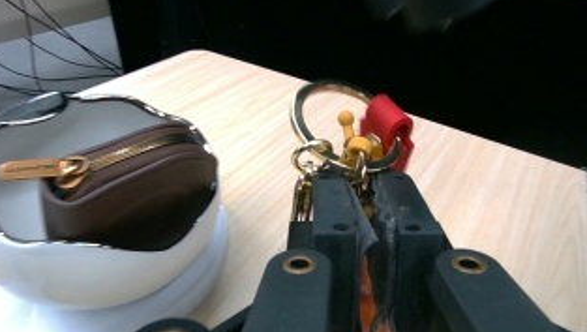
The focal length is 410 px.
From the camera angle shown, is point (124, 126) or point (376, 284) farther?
point (124, 126)

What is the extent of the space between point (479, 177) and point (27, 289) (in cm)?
35.5

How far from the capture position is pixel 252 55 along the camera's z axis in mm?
1349

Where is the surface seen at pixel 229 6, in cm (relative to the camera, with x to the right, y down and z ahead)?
(-19.9, -50.6, 131.5)

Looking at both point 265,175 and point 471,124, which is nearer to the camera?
point 265,175

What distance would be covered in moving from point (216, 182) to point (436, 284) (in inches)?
7.91

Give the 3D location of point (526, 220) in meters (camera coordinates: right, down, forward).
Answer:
(0.199, 0.047, 0.332)

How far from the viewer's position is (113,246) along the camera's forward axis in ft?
0.649

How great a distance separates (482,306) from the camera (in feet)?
0.190

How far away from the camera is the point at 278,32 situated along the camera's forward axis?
1229mm

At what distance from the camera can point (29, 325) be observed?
0.240m

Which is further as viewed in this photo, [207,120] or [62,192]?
[207,120]

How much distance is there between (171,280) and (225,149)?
190mm

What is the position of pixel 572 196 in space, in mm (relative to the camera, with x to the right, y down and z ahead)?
(261, 28, 359)

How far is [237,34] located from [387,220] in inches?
53.32

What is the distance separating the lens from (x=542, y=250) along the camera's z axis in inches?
12.03

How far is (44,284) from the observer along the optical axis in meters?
0.203

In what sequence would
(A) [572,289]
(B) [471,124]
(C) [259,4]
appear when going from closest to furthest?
(A) [572,289] < (B) [471,124] < (C) [259,4]

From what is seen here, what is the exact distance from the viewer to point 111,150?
7.41 inches

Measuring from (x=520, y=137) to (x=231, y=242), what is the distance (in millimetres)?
819

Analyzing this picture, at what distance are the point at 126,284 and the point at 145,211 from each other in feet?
0.137

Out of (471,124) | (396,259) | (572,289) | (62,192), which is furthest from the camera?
(471,124)

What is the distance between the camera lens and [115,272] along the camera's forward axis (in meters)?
0.205
